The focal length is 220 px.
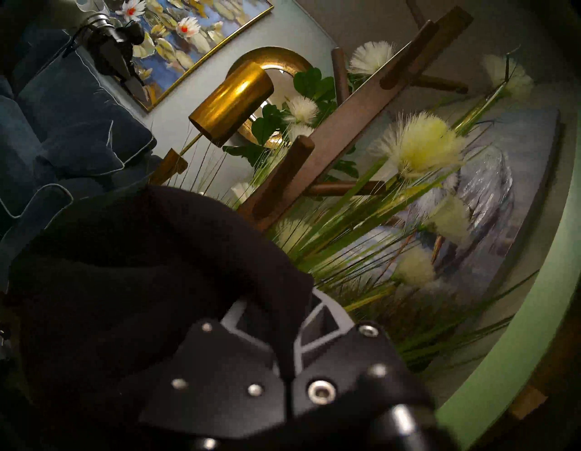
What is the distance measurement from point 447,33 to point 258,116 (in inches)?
46.19

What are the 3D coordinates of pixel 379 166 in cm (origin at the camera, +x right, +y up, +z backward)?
(14.3, 8.9, -33.1)

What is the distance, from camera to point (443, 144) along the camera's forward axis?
253 millimetres

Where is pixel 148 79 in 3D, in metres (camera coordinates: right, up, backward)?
(-0.952, 0.992, -1.329)

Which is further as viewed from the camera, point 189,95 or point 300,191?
point 189,95

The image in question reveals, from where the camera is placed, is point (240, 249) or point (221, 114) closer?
point (240, 249)

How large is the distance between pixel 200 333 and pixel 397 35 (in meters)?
1.788

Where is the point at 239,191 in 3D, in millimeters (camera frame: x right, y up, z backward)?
(-158, 106, -727)

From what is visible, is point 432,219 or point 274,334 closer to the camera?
point 274,334

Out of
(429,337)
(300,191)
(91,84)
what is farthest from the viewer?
(91,84)

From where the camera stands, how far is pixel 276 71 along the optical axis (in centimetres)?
151.2

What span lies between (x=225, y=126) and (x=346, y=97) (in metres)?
0.811

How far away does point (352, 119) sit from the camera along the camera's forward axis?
1.186ft

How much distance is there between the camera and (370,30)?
4.154 feet

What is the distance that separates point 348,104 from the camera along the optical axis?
36.2cm

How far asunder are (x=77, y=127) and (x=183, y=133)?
75.8cm

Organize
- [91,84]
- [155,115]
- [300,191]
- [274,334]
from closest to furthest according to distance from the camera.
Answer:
[274,334]
[300,191]
[91,84]
[155,115]

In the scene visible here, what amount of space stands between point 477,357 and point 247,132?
5.219ft

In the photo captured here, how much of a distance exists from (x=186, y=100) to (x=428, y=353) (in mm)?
1845

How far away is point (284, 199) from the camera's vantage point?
350mm

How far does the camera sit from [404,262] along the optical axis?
1.653ft

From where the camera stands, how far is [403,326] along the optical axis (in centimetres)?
51.8

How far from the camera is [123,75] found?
33.6cm
